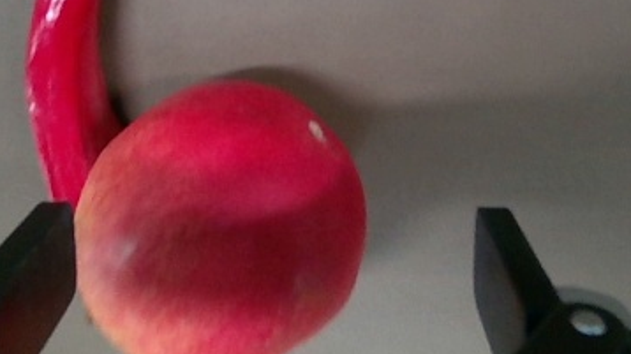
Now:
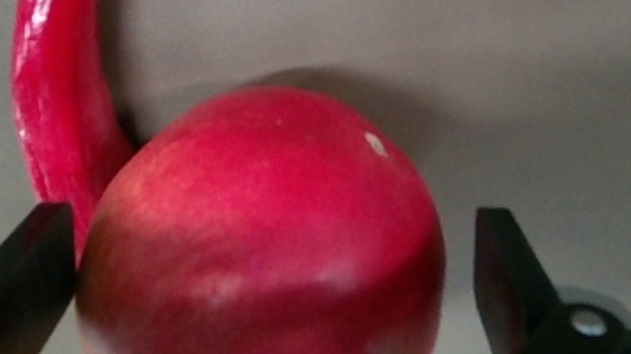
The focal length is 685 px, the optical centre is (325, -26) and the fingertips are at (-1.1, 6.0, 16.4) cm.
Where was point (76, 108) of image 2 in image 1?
[77, 89]
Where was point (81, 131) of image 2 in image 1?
[81, 108]
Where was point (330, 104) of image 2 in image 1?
[284, 96]
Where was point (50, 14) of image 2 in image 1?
[61, 13]
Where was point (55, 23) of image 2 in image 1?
[65, 20]
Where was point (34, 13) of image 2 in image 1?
[48, 11]
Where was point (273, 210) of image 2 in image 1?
[230, 175]
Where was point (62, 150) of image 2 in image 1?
[64, 123]
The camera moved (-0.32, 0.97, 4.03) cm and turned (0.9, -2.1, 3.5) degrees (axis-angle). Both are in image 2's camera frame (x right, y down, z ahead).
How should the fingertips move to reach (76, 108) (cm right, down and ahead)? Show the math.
Match in image 1: (77, 89)
Lens distortion: small
Corrected for the turn = (77, 89) rotated by (-0.9, 2.1, -3.5) degrees = (112, 113)
Disparity in x = 112 - 76 = 36 px
Pixels from centre = 112 - 325 = -213 px
Depth = (focal length * move right - pixels from centre * move ahead) / disparity = (685 * (-0.32) - (-213) * 4.03) / 36 = (-219.2 - (-858.39)) / 36 = 639.19 / 36 = 17.8 cm
Right of the camera = (x - centre x) * depth / focal length = (76 - 325) * 17.8 / 685 = -6.5 cm
Down from the camera = (y - centre y) * depth / focal length = (108 - (-26)) * 17.8 / 685 = 3.5 cm
Offset = (right, down, depth) - fingertips = (-6.5, 3.5, 17.8) - (-1.1, 6.0, 16.4) = (-5.4, -2.5, 1.4) cm
Between the fingers? no
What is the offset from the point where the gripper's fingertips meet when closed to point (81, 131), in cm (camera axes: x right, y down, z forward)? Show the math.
Match in image 1: (81, 108)
Lens distortion: small
Corrected for the turn = (81, 108) rotated by (-0.9, 2.1, -3.5) degrees = (117, 131)
Disparity in x = 117 - 81 = 36 px
Pixels from centre = 117 - 325 = -208 px
Depth = (focal length * move right - pixels from centre * move ahead) / disparity = (685 * (-0.32) - (-208) * 4.03) / 36 = (-219.2 - (-838.24)) / 36 = 619.04 / 36 = 17.2 cm
Right of the camera = (x - centre x) * depth / focal length = (81 - 325) * 17.2 / 685 = -6.1 cm
Down from the camera = (y - centre y) * depth / focal length = (131 - (-26)) * 17.2 / 685 = 3.9 cm
Offset = (right, down, depth) - fingertips = (-6.1, 3.9, 17.2) - (-1.1, 6.0, 16.4) = (-5.0, -2.1, 0.8) cm
Between the fingers? no
